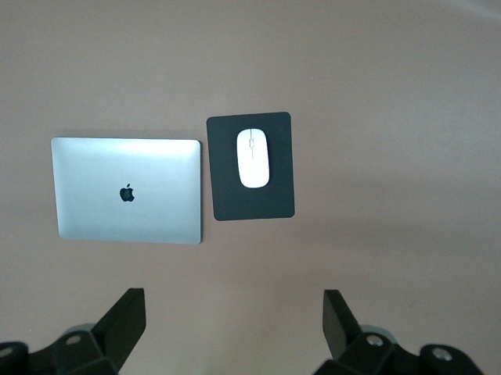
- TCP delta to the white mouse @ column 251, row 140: right 7 mm; up 121 mm; forward 420 mm
